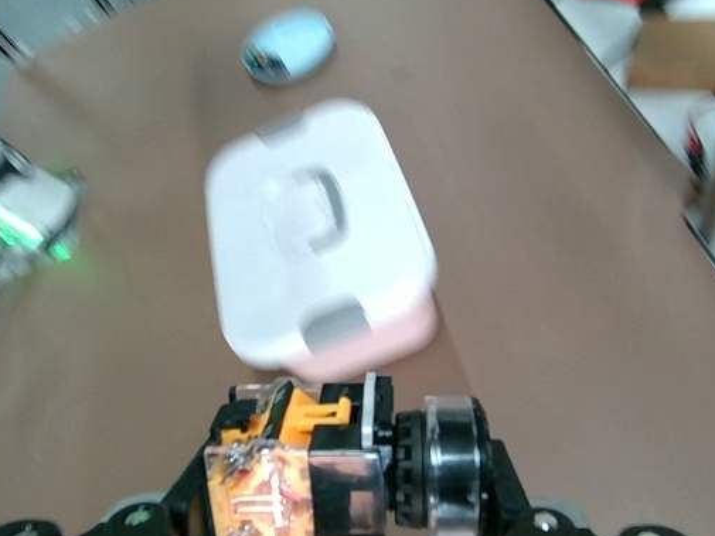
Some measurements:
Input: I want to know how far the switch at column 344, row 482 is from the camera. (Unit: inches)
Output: around 4.9 in
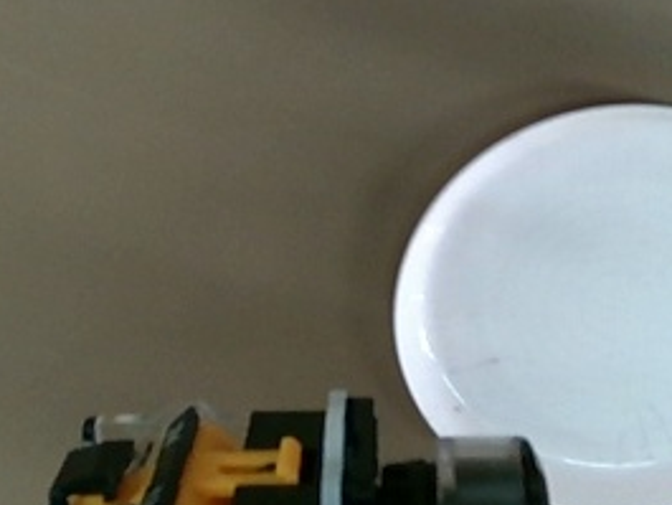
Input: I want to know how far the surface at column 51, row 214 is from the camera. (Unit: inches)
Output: around 17.0 in
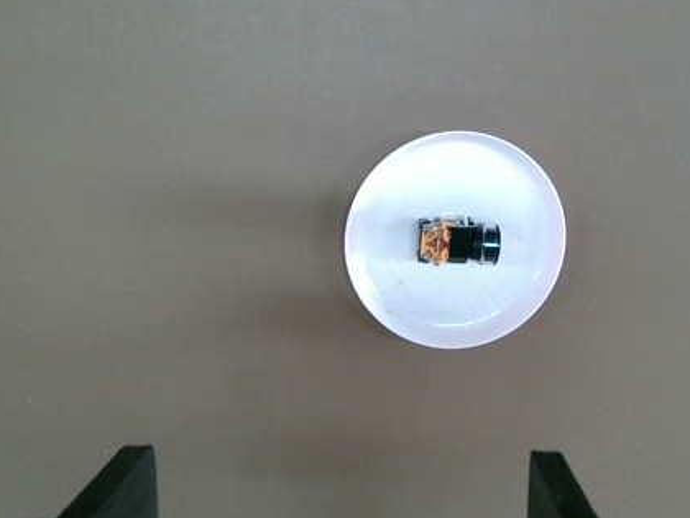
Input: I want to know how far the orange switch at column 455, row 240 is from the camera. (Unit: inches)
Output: around 20.2 in
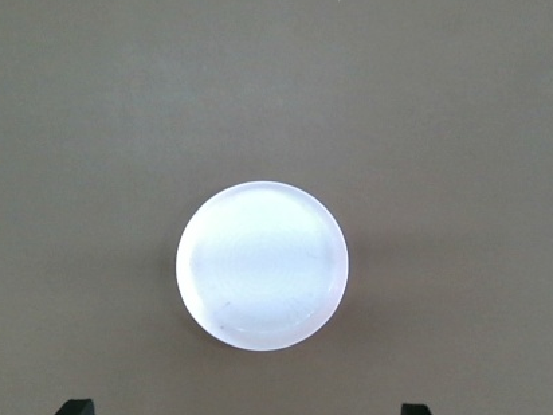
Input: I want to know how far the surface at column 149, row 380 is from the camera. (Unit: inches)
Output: around 22.8 in
